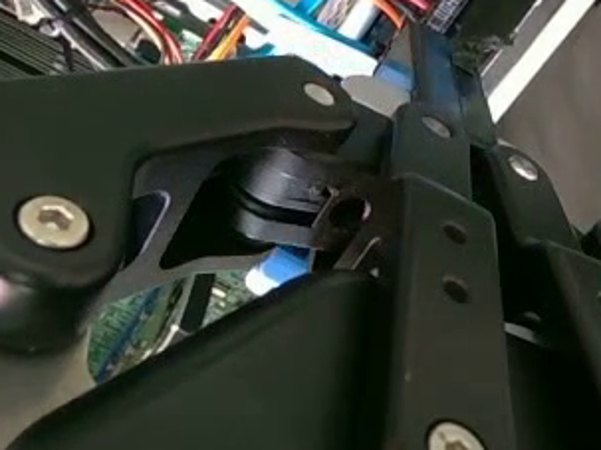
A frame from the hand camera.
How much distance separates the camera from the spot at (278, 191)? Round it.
The depth is 11 centimeters.
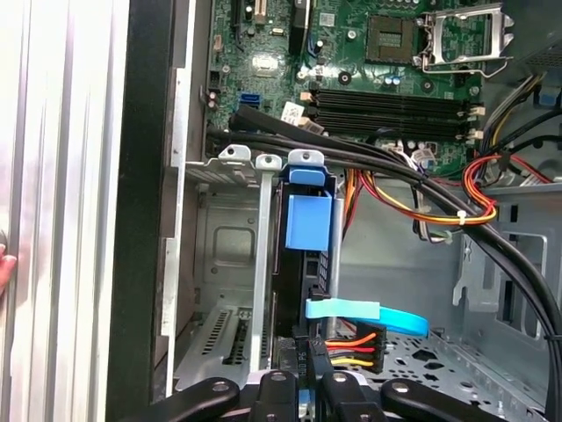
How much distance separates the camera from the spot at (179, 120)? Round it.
The depth is 16 centimeters.
